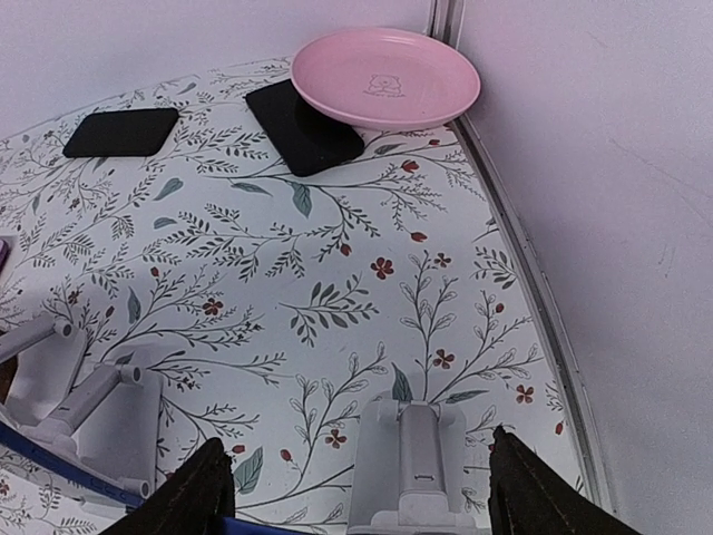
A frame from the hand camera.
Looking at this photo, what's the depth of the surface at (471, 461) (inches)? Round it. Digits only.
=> 8
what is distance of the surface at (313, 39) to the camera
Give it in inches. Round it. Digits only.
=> 16
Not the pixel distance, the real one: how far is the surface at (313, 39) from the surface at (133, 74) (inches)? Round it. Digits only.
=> 9
